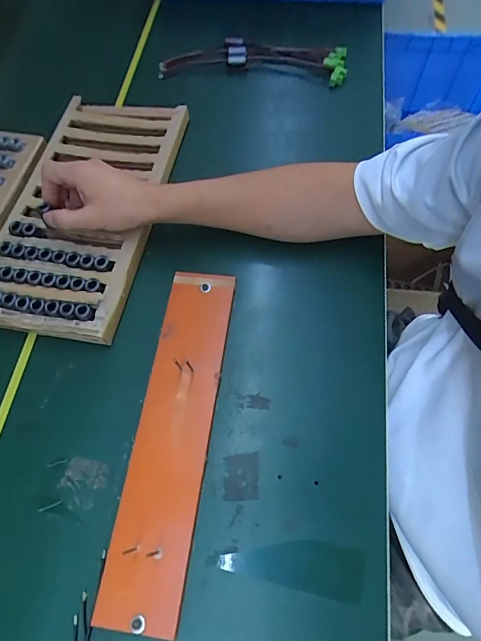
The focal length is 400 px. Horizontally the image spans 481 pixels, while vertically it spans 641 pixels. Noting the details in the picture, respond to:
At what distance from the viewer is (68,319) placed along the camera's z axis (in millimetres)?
444

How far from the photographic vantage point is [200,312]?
0.451 m

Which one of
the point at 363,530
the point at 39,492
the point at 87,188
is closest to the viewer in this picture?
the point at 363,530

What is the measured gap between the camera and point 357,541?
350 millimetres

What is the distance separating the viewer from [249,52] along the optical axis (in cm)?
61.9

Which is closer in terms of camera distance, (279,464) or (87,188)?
(279,464)

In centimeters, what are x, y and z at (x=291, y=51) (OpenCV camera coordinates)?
(7.6, -39.7, 60.0)

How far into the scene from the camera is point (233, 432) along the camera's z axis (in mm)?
399

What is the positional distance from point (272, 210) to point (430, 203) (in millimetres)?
164

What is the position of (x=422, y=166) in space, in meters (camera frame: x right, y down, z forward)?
(0.162, -0.137, 0.358)

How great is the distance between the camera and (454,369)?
41.3cm

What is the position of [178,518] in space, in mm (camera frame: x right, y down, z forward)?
(-56, 180, 363)

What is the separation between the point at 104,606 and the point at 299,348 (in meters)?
0.297

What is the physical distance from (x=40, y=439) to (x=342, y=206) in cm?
40.2

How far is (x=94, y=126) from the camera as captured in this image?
0.584 m

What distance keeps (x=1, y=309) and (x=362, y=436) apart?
0.412 m

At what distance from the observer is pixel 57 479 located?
0.392 m

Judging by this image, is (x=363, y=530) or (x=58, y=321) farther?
(x=58, y=321)

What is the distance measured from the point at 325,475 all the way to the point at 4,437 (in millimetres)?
325

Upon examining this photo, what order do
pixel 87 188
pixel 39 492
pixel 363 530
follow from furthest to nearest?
pixel 87 188 → pixel 39 492 → pixel 363 530

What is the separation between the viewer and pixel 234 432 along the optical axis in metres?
0.399

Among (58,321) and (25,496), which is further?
(58,321)

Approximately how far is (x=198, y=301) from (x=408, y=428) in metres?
0.274
